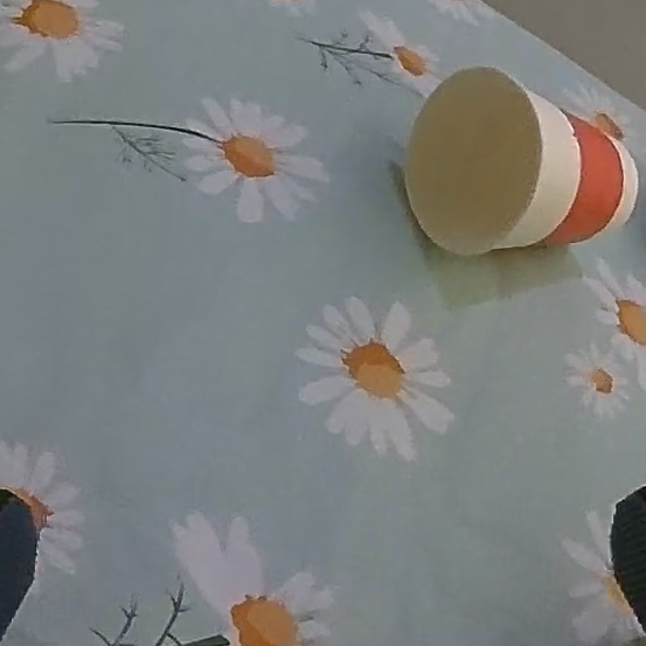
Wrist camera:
Would the horizontal pixel coordinate of the centre be smaller than that of the pink-banded paper cup at x=497, y=169?
Yes
If you were aiming the camera, would you swing it right or left to put the pink-banded paper cup at x=497, y=169 dead centre?
Right
